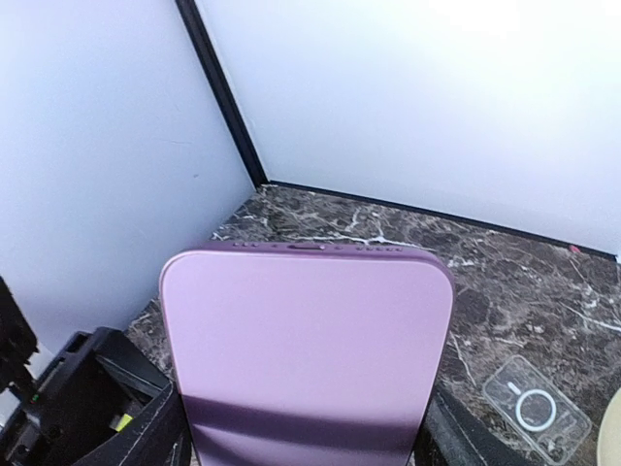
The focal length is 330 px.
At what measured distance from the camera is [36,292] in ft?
1.54

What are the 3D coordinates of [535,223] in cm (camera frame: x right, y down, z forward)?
(41.1, -1.8, 48.7)

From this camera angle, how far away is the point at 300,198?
28.80 inches

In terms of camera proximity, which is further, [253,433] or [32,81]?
[32,81]

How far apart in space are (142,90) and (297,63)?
1.016ft

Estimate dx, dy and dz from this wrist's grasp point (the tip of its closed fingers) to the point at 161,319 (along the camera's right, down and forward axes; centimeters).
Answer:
(-26.5, 11.1, 48.6)

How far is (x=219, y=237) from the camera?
0.71 metres

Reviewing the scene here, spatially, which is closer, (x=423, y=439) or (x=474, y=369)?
(x=423, y=439)

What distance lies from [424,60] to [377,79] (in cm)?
9.0

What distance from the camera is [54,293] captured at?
0.50 metres

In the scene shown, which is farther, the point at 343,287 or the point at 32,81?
the point at 32,81

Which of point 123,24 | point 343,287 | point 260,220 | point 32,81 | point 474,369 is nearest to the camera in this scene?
point 343,287

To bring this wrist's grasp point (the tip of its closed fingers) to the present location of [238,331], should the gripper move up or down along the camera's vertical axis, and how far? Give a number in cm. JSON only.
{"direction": "up", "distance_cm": 2.9}

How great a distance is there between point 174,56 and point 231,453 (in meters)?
0.72

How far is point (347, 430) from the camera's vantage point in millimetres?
80

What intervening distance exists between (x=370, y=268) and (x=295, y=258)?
1.6 cm

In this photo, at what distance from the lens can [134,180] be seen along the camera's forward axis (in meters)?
0.60

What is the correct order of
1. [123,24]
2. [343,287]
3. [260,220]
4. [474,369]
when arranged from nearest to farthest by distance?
[343,287]
[474,369]
[123,24]
[260,220]

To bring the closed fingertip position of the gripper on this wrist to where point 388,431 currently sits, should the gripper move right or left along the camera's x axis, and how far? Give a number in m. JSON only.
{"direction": "right", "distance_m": 0.024}

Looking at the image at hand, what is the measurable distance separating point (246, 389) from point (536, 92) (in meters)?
0.50

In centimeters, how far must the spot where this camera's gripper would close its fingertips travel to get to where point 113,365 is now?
10.4

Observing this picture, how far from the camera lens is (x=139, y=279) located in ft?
2.13

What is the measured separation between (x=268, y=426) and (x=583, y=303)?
515 millimetres

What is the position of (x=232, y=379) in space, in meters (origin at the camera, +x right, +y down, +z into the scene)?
(-0.018, 0.037, 0.079)

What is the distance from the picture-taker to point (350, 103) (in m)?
0.56

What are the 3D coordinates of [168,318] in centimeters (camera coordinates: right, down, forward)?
(-3.3, 2.1, 7.6)

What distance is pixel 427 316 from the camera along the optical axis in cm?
7.1
